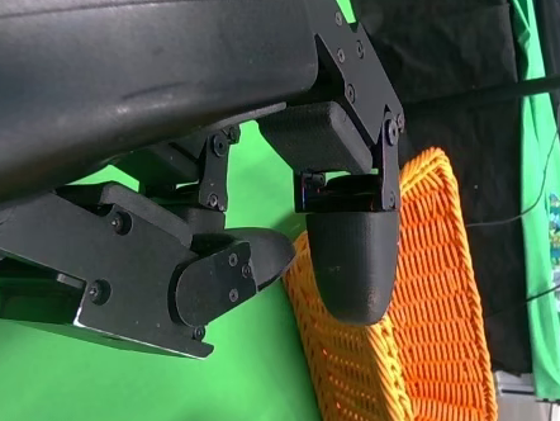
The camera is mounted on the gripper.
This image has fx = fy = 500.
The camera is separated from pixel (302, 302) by 34.3 centimeters.
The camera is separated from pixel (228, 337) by 30.1 centimeters.
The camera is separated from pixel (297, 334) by 35.6 centimeters.
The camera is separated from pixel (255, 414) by 31.4 centimeters.
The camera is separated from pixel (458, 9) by 75.7 centimeters.
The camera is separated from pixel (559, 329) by 91.7 centimeters.
